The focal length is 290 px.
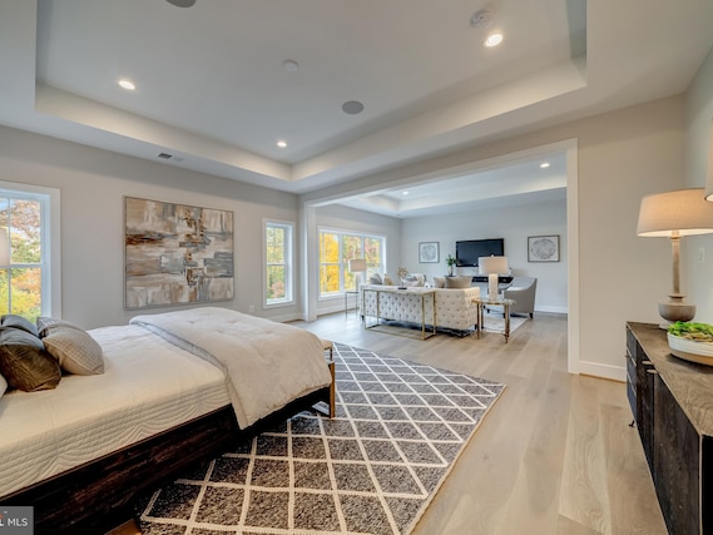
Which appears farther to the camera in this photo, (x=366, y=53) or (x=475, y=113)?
(x=475, y=113)

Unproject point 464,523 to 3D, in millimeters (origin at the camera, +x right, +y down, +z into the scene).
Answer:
(515, 1236, 1404)

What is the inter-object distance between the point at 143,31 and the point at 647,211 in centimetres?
378

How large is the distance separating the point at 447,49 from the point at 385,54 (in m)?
0.52

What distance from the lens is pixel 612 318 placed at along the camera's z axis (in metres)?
3.05

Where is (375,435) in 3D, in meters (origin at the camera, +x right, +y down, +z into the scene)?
(0.13, 1.22, 2.08)

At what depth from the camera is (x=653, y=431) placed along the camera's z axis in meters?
1.45

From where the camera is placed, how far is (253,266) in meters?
5.29

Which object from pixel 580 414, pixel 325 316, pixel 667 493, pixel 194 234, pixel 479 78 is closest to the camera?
pixel 667 493

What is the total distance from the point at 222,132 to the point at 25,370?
339 centimetres

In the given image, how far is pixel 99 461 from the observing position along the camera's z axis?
121 cm

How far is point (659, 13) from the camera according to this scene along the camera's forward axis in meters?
1.90

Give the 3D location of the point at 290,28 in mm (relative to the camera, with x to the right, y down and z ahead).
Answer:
(-515, -1825, 2169)

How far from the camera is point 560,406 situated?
8.25 ft

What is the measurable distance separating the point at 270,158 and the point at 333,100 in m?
1.98

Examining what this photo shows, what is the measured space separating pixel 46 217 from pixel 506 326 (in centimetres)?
629

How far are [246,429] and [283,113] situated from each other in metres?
3.24

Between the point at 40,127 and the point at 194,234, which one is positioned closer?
the point at 40,127

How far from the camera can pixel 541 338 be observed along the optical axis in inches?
184

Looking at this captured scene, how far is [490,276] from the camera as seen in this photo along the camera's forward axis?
190 inches

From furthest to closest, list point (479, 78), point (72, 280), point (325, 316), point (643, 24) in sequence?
1. point (325, 316)
2. point (72, 280)
3. point (479, 78)
4. point (643, 24)

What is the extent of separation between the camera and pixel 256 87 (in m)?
2.85
